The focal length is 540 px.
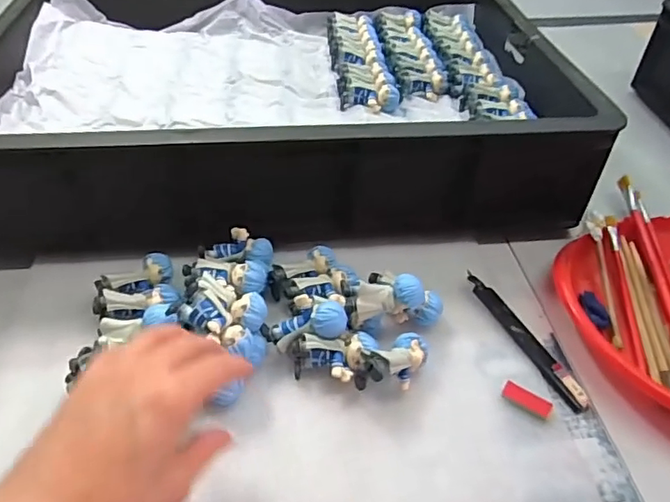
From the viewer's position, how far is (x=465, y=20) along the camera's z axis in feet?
2.341

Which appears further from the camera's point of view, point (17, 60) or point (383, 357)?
point (17, 60)

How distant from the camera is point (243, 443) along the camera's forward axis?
365 millimetres

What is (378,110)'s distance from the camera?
56.5 cm

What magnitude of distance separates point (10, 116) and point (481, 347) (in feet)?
1.638

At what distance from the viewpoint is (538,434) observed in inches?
14.50

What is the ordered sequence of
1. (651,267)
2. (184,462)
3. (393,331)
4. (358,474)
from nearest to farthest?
(184,462) → (358,474) → (393,331) → (651,267)

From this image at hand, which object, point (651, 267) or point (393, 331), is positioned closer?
point (393, 331)

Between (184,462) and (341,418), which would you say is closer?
(184,462)

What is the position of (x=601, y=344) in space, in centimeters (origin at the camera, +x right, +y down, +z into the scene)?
(19.7, 6.9, 39.8)

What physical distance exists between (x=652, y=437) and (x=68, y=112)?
0.584 m

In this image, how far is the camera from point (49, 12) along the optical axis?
644 millimetres

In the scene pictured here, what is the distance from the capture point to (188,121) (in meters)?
0.538

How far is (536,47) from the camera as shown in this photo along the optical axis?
1.861ft

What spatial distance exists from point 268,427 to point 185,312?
0.098m

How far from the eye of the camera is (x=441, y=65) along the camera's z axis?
1.998 feet

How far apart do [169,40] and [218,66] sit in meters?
0.085

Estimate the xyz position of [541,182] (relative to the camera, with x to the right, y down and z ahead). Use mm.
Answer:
(193, -64, 500)

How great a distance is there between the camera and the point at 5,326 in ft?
1.422

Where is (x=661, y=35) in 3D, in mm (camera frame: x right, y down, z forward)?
(409, -271, 667)

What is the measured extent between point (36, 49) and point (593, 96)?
0.581 metres

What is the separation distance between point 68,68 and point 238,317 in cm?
38.1

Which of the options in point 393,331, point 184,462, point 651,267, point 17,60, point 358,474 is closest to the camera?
point 184,462
